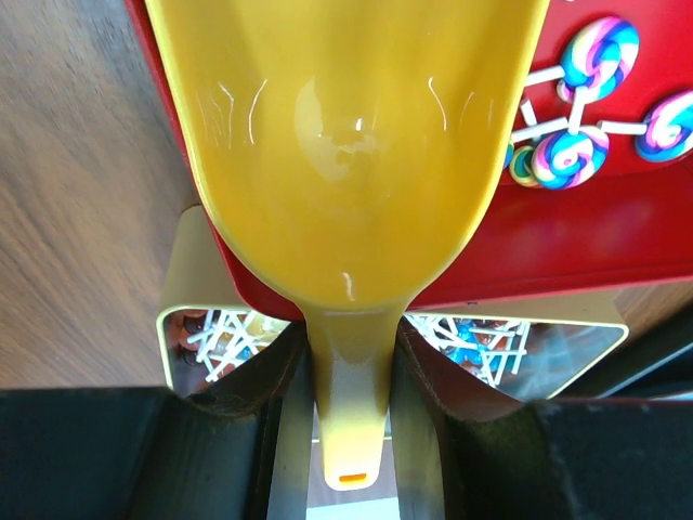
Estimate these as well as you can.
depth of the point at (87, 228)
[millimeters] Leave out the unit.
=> 168
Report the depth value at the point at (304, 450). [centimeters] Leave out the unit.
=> 10.3
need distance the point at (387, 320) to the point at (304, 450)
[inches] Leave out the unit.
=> 1.6
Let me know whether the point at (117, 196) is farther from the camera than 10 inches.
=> no
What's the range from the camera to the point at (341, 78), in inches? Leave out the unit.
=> 3.6
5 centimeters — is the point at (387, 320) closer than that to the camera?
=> no
